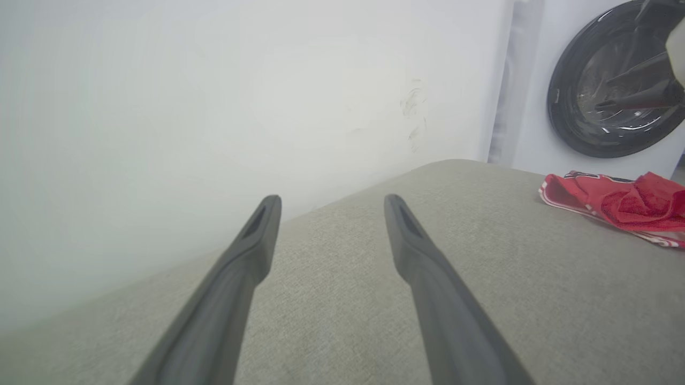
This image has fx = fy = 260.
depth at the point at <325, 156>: 0.572 m
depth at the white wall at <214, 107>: 0.418 m
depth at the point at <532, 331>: 0.196 m
